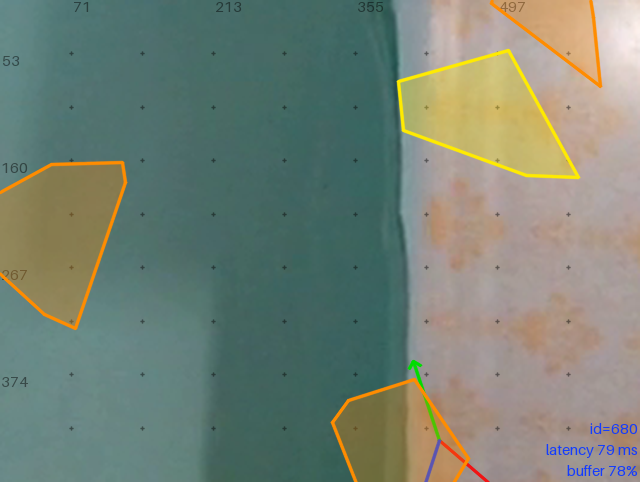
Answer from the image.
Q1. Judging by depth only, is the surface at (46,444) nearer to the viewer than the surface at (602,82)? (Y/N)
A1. Y

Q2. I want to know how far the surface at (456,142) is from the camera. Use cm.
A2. 52.9 cm

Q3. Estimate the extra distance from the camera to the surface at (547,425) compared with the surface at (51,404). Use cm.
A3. 48.9 cm

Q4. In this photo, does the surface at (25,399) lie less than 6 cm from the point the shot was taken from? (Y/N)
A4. N

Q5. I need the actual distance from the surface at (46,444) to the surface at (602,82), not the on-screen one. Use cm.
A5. 42.7 cm

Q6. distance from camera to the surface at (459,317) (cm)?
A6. 58.6 cm

